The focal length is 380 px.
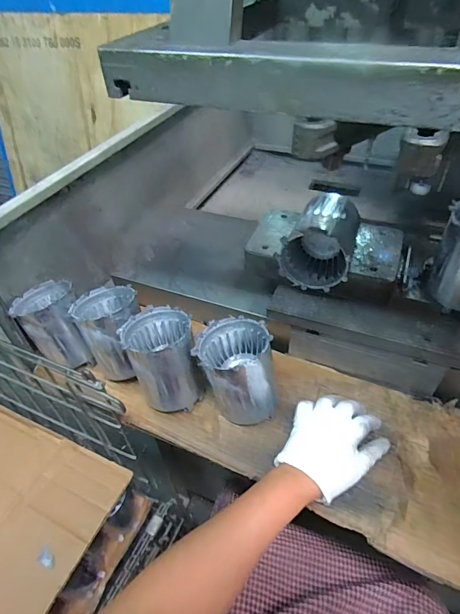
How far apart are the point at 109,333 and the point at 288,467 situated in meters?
0.288

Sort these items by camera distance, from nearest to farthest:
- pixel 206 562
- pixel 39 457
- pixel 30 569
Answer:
pixel 206 562 → pixel 30 569 → pixel 39 457

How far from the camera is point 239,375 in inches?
17.91

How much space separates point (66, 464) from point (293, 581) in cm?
40.4

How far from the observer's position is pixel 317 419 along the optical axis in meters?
0.484

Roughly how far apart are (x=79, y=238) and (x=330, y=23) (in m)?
0.505

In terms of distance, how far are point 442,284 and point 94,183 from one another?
569mm

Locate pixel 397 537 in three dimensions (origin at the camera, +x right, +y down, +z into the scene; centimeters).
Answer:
(18.3, 25.3, 41.4)

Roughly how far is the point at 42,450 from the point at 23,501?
88 millimetres

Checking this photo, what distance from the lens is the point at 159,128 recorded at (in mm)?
769

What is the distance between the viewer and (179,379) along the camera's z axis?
20.04 inches

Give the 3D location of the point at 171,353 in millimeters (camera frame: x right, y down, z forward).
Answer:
(-74, 59, 480)

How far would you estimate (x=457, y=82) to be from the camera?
0.842 ft

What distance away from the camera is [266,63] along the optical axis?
0.297 metres

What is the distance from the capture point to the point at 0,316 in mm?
539

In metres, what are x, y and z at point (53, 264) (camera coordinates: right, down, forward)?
(-0.297, -0.070, 0.641)

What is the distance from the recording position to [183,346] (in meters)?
0.489

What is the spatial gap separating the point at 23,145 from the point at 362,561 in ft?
6.116

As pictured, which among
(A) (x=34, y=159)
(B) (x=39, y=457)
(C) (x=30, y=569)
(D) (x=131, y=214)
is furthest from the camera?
(A) (x=34, y=159)

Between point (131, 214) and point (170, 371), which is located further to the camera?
point (131, 214)

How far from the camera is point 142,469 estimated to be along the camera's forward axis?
1.253 metres

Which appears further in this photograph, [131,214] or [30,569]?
[131,214]

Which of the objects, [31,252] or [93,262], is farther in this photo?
[93,262]
